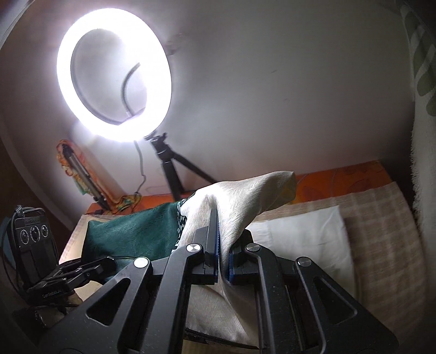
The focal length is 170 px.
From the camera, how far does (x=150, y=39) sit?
16.0cm

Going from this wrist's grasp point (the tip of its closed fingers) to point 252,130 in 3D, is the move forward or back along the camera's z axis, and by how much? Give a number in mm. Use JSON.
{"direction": "forward", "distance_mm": 186}

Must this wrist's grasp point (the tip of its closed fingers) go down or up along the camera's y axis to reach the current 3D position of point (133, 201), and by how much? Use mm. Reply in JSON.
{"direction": "down", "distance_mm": 63}

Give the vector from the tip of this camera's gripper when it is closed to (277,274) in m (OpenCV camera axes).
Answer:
(0.023, 0.005, -0.072)

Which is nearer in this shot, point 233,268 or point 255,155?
point 233,268

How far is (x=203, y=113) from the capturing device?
311 millimetres

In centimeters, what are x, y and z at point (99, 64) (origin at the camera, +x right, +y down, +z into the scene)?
(-27.5, -25.1, 24.9)

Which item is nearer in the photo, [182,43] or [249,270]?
[249,270]

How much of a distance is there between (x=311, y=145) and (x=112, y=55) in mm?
465

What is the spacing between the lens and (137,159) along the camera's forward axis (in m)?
0.44

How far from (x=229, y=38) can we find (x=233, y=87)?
3.57 inches

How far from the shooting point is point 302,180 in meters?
0.34

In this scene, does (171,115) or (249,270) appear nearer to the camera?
(249,270)

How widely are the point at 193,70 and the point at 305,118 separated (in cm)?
22.2

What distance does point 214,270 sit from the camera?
6.8 cm

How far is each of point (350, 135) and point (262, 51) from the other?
240 mm

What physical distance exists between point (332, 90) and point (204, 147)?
289mm

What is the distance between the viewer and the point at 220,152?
367 millimetres

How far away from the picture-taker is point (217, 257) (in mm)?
75

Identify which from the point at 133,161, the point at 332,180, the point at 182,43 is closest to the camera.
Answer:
the point at 182,43

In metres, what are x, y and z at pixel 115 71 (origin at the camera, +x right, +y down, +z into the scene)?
(-0.228, -0.226, 0.266)

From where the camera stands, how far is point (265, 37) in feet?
0.63

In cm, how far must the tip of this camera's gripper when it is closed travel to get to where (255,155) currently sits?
24.9

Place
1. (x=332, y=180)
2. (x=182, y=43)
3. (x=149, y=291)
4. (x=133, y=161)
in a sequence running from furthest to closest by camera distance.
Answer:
(x=133, y=161)
(x=332, y=180)
(x=182, y=43)
(x=149, y=291)

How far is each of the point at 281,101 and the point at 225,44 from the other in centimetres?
13.7

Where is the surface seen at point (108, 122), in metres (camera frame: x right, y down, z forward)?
(-0.238, -0.112, 0.295)

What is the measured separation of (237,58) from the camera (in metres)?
0.23
